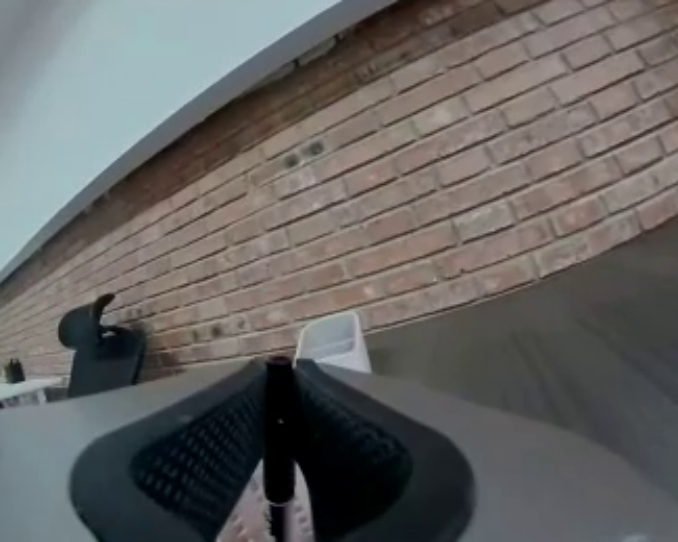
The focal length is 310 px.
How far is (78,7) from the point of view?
32.76 inches

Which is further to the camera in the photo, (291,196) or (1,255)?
(1,255)

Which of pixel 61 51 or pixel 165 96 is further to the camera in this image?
pixel 61 51

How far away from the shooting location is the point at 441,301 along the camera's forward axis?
671mm

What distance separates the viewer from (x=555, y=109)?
54.5 centimetres

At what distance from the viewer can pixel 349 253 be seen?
28.50 inches

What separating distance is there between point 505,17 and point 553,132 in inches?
11.13

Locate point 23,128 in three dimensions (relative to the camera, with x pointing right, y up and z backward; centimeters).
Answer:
(-165.7, 68.9, -104.7)

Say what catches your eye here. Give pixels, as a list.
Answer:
- thin black marker (276,459)

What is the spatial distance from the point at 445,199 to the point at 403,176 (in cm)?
10.2

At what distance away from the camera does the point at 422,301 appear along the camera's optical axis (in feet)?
2.24

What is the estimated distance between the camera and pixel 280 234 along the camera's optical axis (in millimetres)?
776

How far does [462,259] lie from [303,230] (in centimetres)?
36.5

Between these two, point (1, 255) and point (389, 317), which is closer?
point (389, 317)

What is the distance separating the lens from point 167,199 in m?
0.90

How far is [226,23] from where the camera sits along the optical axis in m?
0.60

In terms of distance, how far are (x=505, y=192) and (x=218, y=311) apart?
78.7 centimetres

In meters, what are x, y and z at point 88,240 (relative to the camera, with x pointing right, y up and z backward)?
(-1.055, 0.090, -1.084)
